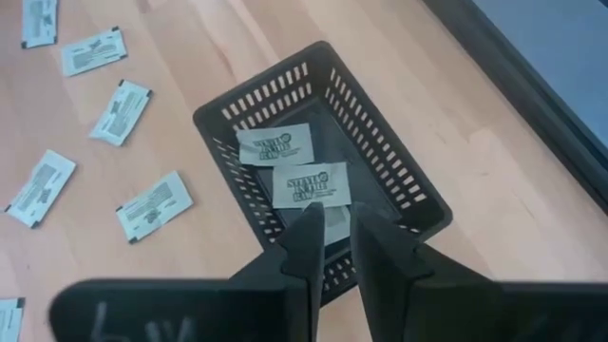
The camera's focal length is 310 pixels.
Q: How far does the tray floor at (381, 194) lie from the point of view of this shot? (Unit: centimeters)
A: approximately 24.8 cm
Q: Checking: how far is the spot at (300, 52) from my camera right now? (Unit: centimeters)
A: approximately 22.6 cm
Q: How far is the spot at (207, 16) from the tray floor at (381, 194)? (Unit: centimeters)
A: approximately 23.6 cm
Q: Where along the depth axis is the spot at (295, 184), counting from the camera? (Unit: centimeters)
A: approximately 24.5 cm
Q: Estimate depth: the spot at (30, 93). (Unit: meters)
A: approximately 0.291 m
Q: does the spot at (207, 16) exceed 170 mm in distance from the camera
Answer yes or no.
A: yes
